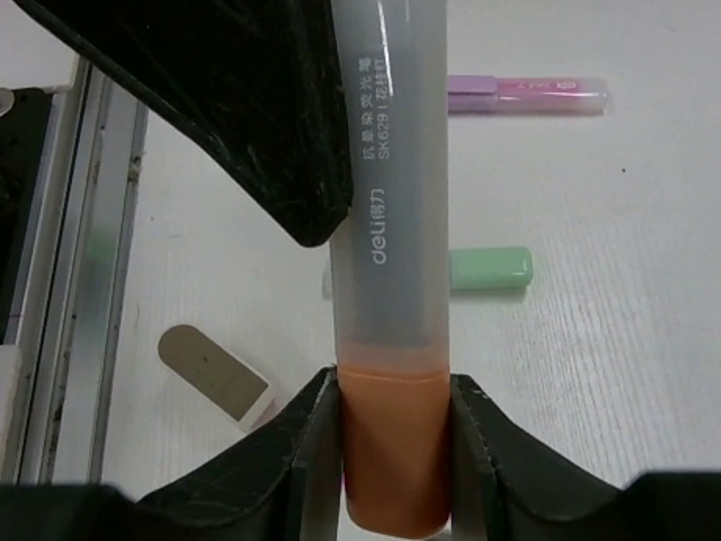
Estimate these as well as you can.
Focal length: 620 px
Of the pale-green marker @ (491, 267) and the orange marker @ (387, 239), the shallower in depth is the orange marker.
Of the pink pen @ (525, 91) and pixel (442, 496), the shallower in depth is pixel (442, 496).
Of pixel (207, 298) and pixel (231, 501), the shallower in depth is pixel (231, 501).
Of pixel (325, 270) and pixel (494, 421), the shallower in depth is pixel (494, 421).
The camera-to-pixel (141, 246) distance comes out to 39.6 cm.
